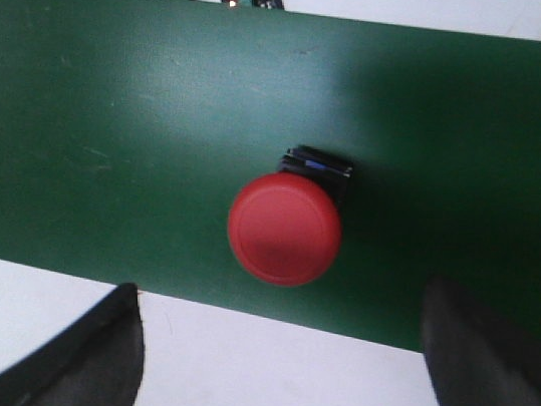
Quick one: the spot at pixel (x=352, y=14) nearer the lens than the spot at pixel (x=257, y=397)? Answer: Yes.
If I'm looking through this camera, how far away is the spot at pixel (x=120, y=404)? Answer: 102 mm.
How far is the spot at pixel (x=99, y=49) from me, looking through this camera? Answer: 240 mm.
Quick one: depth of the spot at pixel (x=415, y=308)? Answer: 234 mm.
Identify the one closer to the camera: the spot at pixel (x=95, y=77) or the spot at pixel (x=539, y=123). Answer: The spot at pixel (x=539, y=123).
